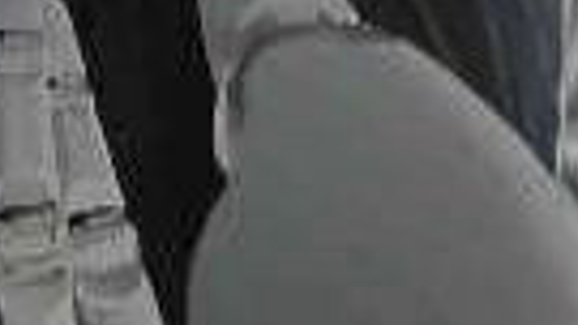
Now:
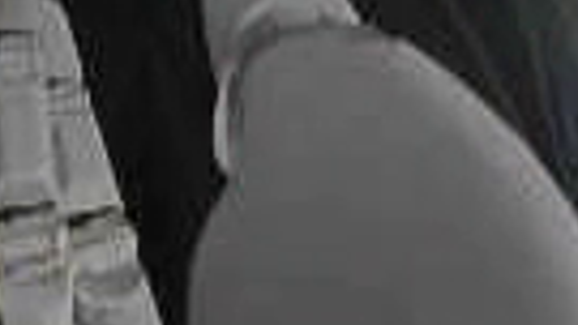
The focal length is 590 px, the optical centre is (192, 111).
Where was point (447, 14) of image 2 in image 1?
[409, 3]
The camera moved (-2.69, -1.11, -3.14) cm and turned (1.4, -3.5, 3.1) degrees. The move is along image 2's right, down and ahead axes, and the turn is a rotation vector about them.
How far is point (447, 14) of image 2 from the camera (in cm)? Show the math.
Match in image 1: (409, 3)
Lens distortion: too large to triangulate
Depth by eye ≈ 104.8 cm
